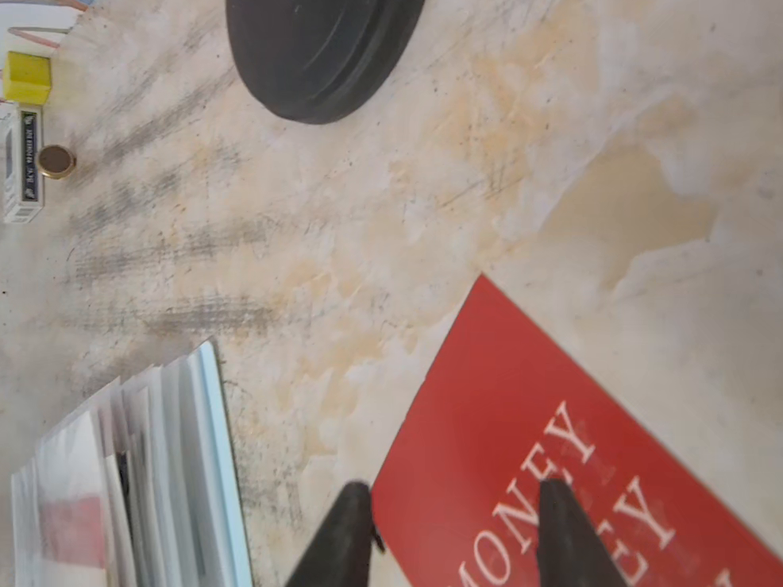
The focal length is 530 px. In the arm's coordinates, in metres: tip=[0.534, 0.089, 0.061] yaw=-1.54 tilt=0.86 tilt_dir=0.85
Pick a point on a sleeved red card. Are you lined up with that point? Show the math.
Sleeved red card: pixel (514, 420)
Spot straight below the gripper: (585, 449)
Error right in the image ≈ -0.021 m
Error up in the image ≈ 0.003 m
Image right, in the arm's axes = (cos(yaw), sin(yaw)) = (cos(-1.54), sin(-1.54)) = (0.031, -1.000)
Image up, in the arm's axes = (-sin(yaw), cos(yaw)) = (1.000, 0.031)
Move = error right * image right + error up * image up = -0.021 * (0.031, -1.000) + 0.003 * (1.000, 0.031) = (0.002, 0.021) m
Goal = tip + move = (0.534, 0.089) + (0.002, 0.021) = (0.536, 0.110) m
Distance to move = sqrt(0.002^2 + 0.021^2) = 0.021 m
Lined up (within 0.02 m)? 0.021 >= 0.02, so no
